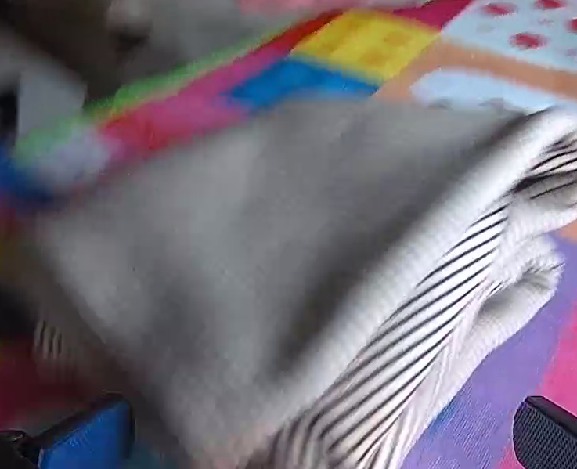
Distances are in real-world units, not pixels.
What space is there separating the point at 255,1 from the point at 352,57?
527mm

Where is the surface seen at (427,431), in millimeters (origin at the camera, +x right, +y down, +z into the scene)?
(54, 76, 214)

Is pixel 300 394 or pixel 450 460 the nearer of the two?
pixel 300 394

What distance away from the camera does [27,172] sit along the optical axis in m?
0.34

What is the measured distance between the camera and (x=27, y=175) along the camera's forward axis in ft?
1.11

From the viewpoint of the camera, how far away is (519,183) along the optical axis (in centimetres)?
20.5

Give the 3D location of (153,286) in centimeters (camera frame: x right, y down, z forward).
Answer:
(-4.3, 1.6, 18.2)

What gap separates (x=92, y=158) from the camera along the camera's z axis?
35.7cm

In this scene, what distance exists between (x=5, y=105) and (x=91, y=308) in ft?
1.99

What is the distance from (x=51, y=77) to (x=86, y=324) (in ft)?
2.23

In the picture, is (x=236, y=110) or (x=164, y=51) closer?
(x=236, y=110)

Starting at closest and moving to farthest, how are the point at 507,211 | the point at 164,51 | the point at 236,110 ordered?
the point at 507,211
the point at 236,110
the point at 164,51

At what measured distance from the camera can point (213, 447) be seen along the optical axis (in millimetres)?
146

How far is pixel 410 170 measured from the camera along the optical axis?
0.664ft

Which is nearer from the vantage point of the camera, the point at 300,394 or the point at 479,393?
the point at 300,394

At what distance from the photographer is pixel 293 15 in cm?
89.7

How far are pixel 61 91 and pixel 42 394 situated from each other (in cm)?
59.4

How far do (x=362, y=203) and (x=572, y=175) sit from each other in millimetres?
92

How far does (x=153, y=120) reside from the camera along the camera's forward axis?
15.73 inches

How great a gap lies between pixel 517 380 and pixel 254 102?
278mm

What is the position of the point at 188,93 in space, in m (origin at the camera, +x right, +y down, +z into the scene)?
(-0.078, -0.109, 0.439)

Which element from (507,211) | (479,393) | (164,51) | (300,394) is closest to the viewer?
(300,394)

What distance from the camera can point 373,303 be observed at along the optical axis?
164mm
